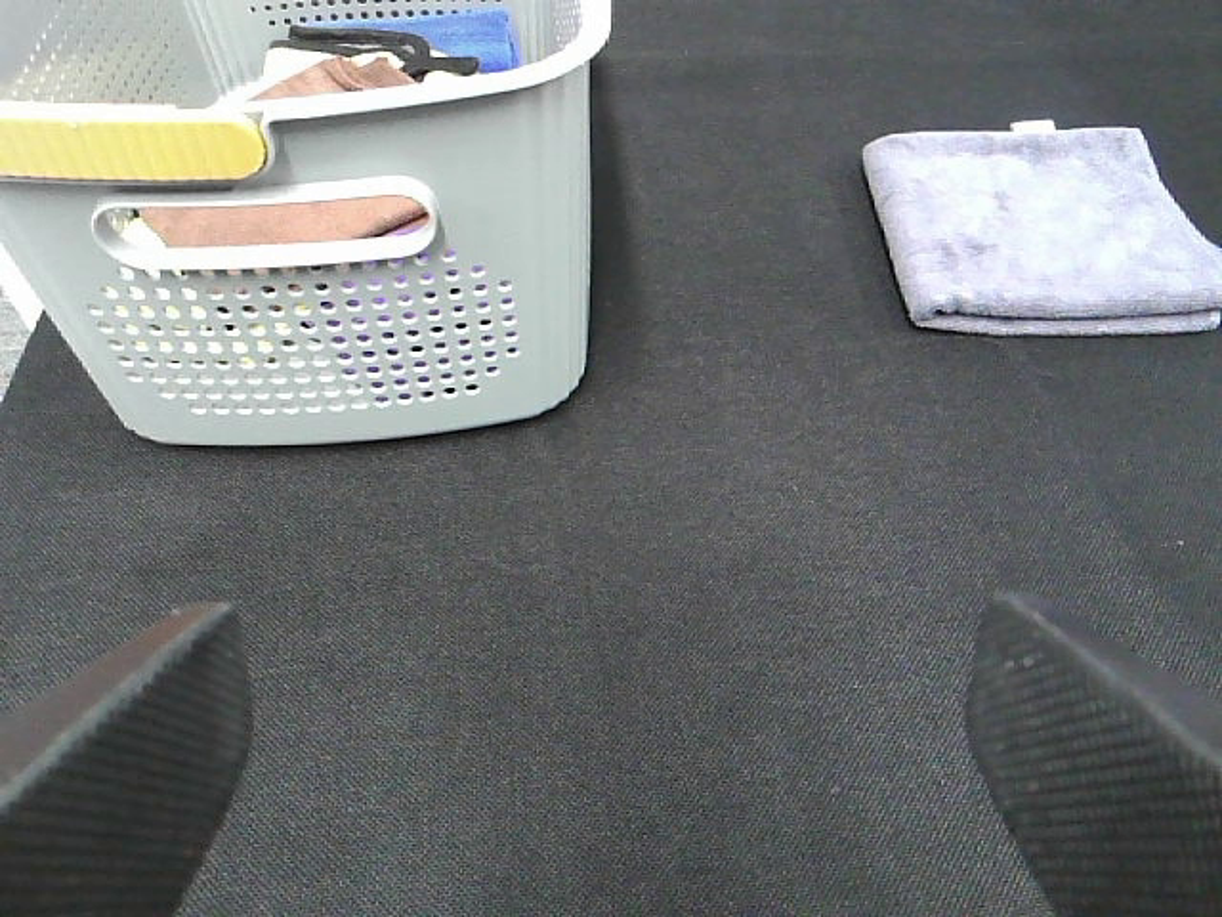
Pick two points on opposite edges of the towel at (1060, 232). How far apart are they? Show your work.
Real span ≈ 16.0 cm
Edges: (886, 236), (1196, 229)
Apparent span = √((1196 - 886)² + (236 - 229)²) = 310 px
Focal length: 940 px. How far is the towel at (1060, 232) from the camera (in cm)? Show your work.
Depth = focal length × real span / apparent span = 940 × 16.0 / 310 = 48.5 cm
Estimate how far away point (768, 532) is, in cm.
40.8
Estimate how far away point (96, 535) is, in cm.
41.4
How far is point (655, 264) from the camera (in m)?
0.520
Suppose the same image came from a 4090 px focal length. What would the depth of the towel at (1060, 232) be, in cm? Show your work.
Depth = focal length × real span / apparent span = 4090 × 16.0 / 310 = 211.1 cm
